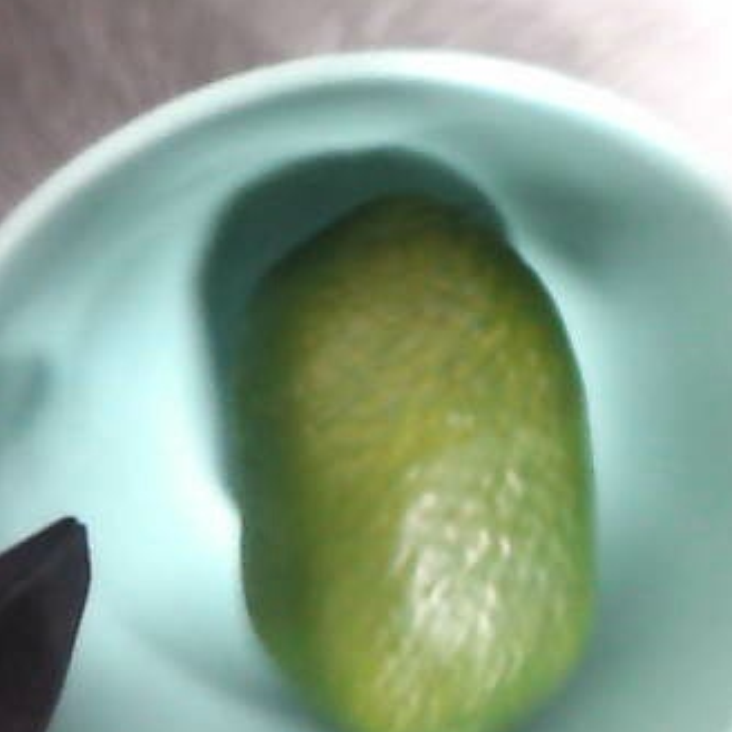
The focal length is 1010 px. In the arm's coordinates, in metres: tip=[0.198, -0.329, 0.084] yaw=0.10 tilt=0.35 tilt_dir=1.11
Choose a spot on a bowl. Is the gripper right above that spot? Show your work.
Bowl: pixel (692, 340)
Where the gripper would land: (429, 510)
Gap right in the picture ≈ 0.051 m
Gap up in the picture ≈ 0.019 m
Picture right, in the arm's axes = (cos(yaw), sin(yaw)) = (cos(0.10), sin(0.10)) = (0.995, 0.100)
Picture up, in the arm's axes = (-sin(yaw), cos(yaw)) = (-0.100, 0.995)
Move = gap right · picture right + gap up · picture up = 0.051 · (0.995, 0.100) + 0.019 · (-0.100, 0.995) = (0.049, 0.024) m
Goal = tip + move = (0.198, -0.329) + (0.049, 0.024) = (0.247, -0.305) m
Distance to move = √(0.049² + 0.024²) = 0.055 m
Lined up (within 0.02 m)? 0.055 ≥ 0.02, so no
